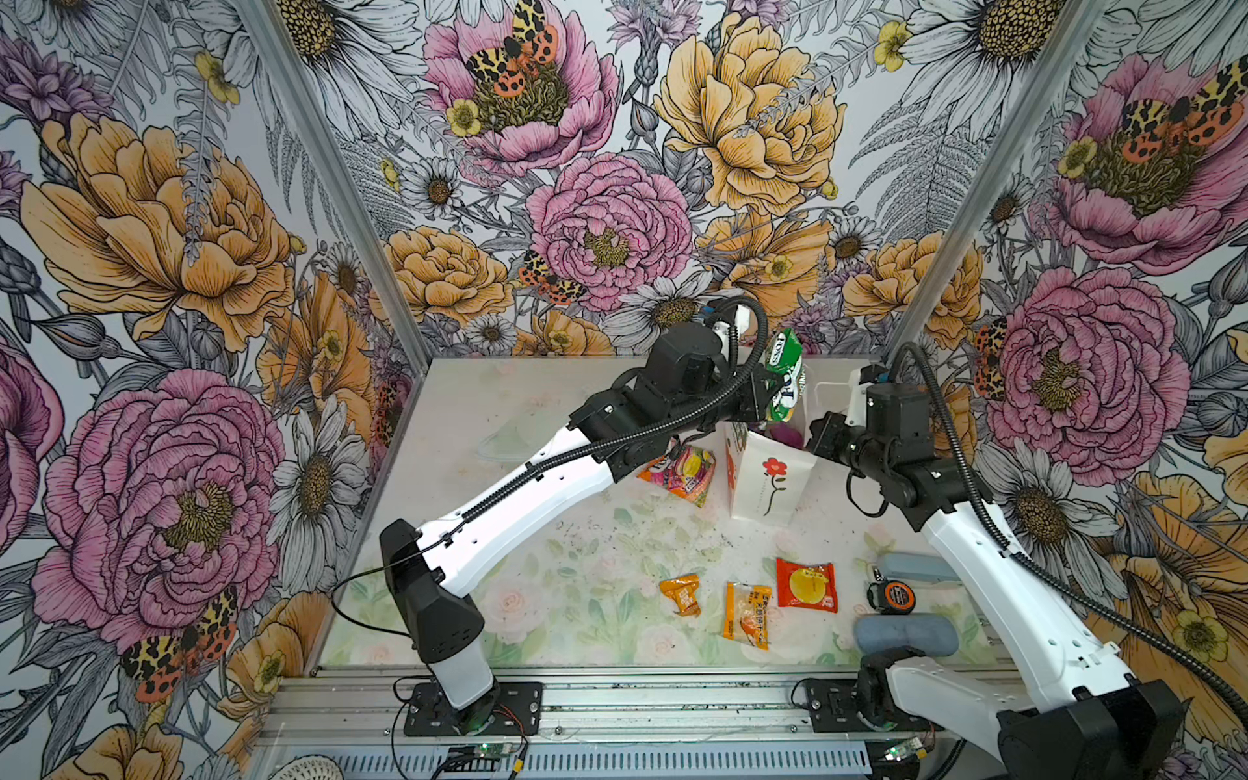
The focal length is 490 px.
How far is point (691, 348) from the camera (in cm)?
47.8
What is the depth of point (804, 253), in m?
1.038
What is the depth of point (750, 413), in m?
0.566
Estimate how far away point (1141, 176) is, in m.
0.666
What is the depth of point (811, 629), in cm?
83.6
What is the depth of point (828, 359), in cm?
128.2
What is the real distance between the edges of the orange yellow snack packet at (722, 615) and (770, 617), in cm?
7.9
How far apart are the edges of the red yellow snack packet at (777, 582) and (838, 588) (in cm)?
10.5
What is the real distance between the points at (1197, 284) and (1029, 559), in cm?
45.0
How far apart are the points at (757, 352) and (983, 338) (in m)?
0.763
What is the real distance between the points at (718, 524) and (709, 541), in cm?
4.0
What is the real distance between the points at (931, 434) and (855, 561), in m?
0.432
